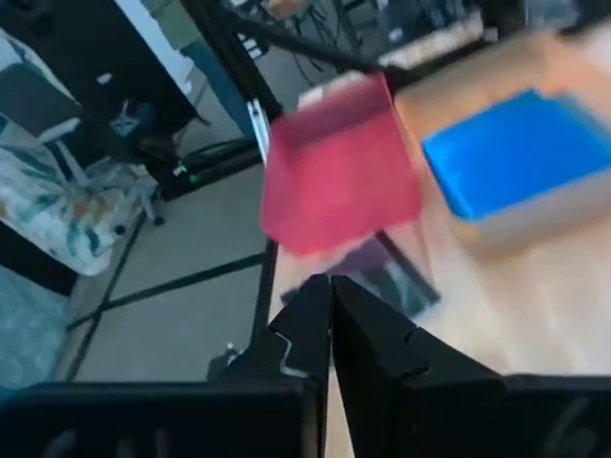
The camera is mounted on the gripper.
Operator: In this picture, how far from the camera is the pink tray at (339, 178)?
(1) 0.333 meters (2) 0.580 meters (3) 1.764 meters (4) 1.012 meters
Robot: (2)
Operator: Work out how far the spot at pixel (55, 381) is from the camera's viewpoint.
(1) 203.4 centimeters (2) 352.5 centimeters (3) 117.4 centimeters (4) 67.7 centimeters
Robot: (1)
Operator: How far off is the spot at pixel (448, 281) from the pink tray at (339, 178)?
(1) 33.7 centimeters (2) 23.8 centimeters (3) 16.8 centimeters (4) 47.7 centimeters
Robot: (2)
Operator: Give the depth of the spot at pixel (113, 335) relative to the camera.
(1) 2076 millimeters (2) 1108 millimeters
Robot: (1)
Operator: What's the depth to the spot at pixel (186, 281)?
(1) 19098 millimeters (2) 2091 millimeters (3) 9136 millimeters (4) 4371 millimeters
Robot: (2)
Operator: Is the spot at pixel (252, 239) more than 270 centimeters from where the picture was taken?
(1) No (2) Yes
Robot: (1)
